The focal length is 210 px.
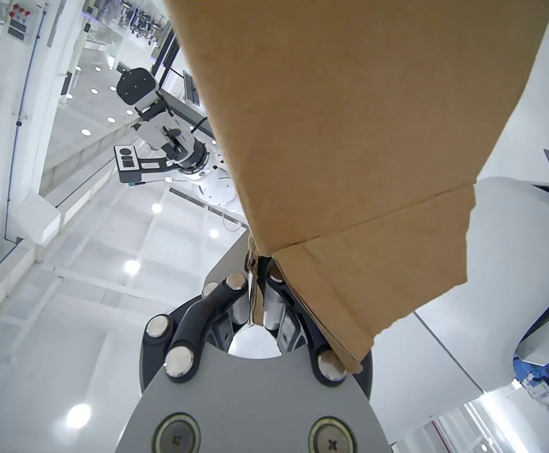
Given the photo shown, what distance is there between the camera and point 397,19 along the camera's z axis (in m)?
0.048

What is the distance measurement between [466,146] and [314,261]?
0.065m

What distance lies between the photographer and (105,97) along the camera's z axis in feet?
14.199

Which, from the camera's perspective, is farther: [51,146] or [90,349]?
[51,146]

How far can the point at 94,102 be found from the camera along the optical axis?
4.162 m

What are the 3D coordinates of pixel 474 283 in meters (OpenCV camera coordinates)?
(0.225, 0.064, 0.232)

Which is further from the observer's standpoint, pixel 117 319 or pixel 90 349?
pixel 117 319

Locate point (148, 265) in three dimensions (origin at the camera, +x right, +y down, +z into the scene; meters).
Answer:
(-2.632, 0.807, 4.100)

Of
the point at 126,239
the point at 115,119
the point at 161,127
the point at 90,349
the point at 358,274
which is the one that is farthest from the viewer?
the point at 115,119

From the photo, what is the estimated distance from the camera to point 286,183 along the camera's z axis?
0.062 metres

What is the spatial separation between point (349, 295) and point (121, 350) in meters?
4.303

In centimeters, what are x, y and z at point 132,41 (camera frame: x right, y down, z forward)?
(-299.0, -390.0, 383.6)

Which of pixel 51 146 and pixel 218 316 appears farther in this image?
pixel 51 146

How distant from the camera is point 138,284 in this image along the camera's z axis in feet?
12.453

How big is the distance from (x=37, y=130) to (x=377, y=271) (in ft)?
13.876

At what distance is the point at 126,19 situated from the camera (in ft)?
11.357

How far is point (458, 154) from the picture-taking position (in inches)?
2.67

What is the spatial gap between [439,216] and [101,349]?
14.271 ft

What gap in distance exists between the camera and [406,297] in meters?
0.078

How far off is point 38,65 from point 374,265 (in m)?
4.026

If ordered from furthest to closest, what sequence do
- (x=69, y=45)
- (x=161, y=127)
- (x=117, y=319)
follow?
(x=117, y=319)
(x=69, y=45)
(x=161, y=127)

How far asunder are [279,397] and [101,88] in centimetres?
661.7

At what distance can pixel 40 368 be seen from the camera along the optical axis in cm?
238.3
